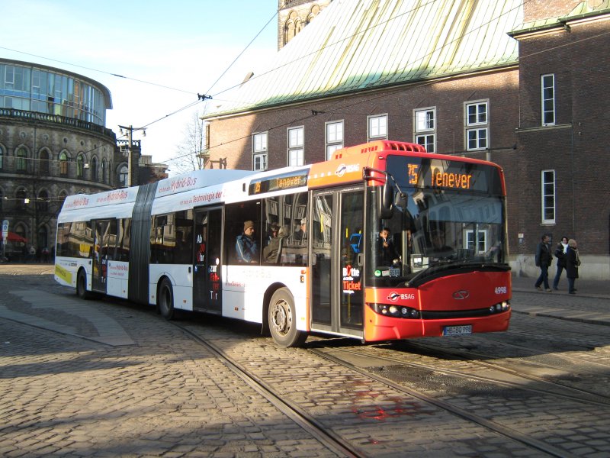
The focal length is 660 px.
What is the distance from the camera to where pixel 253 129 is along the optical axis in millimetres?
44406

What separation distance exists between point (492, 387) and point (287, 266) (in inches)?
158

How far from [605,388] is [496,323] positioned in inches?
75.9

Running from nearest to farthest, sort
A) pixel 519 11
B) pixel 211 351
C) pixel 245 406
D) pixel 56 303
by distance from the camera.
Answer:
pixel 245 406, pixel 211 351, pixel 56 303, pixel 519 11

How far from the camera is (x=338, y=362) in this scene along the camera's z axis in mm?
9164

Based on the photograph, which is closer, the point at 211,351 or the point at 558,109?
the point at 211,351

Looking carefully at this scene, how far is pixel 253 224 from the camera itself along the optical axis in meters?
11.5

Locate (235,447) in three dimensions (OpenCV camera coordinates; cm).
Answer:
(-54, 171, 519)

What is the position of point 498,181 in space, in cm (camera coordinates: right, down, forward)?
(276, -68, 945)

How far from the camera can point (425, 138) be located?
35.8m

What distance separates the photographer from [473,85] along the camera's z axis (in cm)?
3378

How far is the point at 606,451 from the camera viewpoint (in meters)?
4.97

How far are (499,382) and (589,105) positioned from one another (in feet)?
75.6

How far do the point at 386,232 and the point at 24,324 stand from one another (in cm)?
884

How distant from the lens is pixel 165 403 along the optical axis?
6633 mm

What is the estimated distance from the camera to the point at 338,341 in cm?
1148

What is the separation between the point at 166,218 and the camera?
15.3 m

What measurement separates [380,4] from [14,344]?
122 ft

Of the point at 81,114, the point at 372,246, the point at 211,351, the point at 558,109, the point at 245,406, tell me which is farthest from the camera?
the point at 81,114

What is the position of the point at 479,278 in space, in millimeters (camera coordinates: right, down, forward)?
(2332, 655, 8820)

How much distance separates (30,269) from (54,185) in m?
26.0

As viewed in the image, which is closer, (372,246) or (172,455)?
(172,455)
